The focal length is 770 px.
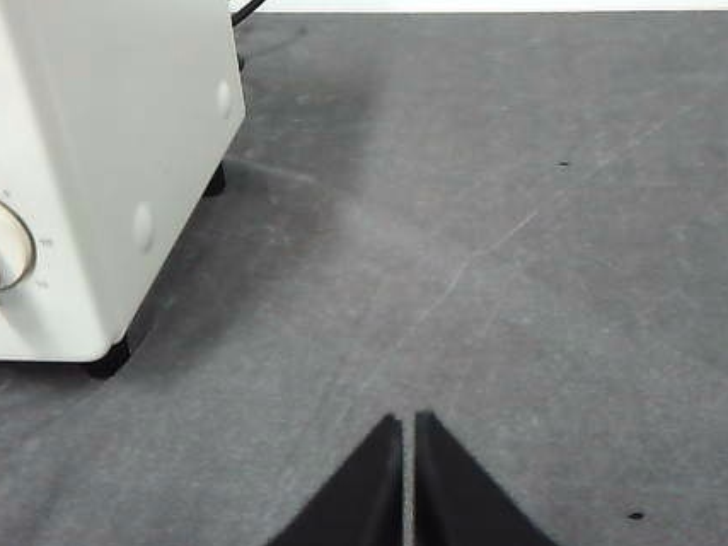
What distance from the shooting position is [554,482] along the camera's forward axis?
0.26 meters

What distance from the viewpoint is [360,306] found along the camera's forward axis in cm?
33.8

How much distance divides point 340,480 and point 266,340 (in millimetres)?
228

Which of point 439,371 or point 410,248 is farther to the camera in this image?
point 410,248

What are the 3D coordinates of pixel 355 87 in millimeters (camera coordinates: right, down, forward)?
(-6, -131, 541)

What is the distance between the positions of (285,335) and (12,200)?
0.12m

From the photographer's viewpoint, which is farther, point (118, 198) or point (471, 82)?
point (471, 82)

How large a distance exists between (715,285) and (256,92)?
335 millimetres

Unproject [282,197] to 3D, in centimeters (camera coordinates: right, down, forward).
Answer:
(-4.4, -4.1, 42.0)

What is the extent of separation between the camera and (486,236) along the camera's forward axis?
0.38m

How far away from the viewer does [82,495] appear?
0.862 ft

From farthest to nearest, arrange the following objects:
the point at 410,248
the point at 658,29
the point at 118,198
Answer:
1. the point at 658,29
2. the point at 410,248
3. the point at 118,198

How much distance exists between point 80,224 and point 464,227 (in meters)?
0.20

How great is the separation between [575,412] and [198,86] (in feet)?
0.71

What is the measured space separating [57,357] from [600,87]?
39.8 centimetres

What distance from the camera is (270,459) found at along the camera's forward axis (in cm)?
27.1

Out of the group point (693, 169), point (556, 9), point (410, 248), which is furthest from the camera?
point (556, 9)

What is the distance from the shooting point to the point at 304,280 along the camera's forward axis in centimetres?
35.6

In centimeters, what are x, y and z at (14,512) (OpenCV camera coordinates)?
(-11.3, 7.8, 25.9)

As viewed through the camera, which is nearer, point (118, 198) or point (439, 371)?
point (118, 198)

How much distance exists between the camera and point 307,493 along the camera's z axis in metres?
0.26

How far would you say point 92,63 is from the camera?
0.824 feet

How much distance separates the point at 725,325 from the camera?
314 mm
